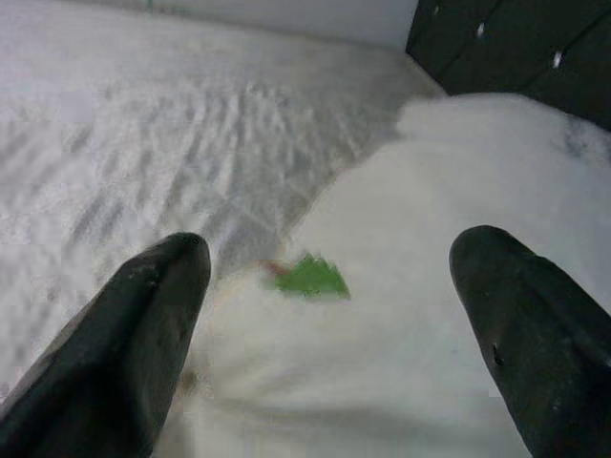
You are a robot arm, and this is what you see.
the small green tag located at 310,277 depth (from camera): 226 mm
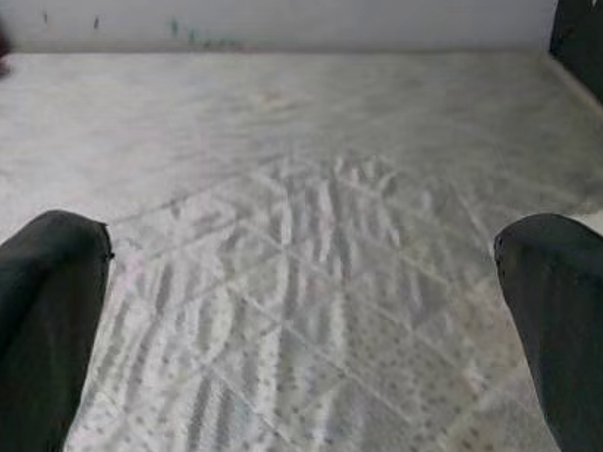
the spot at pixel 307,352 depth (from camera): 640 mm
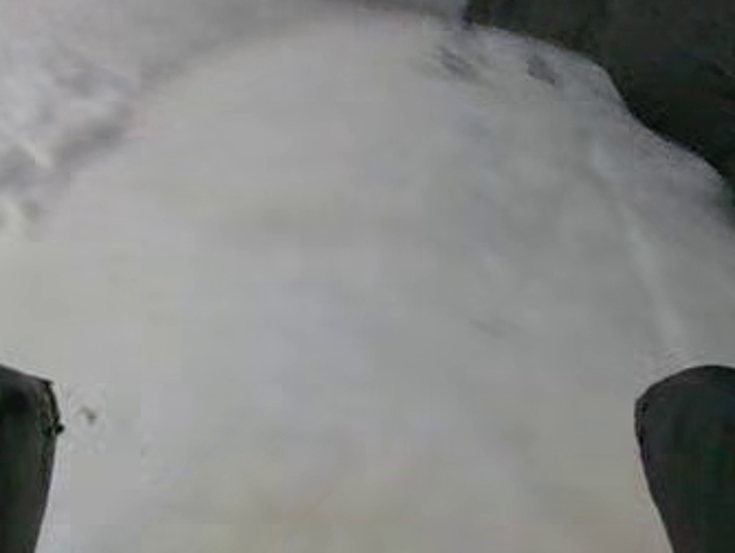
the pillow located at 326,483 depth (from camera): 182 mm
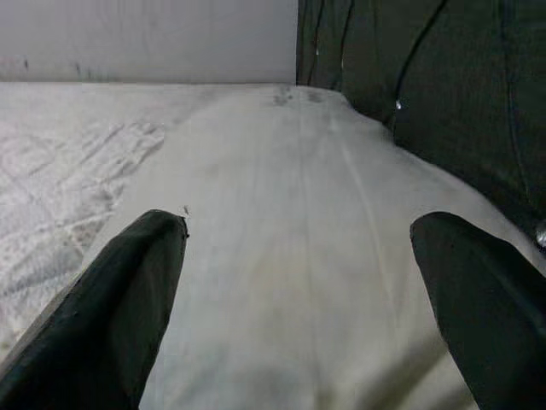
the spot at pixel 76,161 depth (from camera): 685 mm
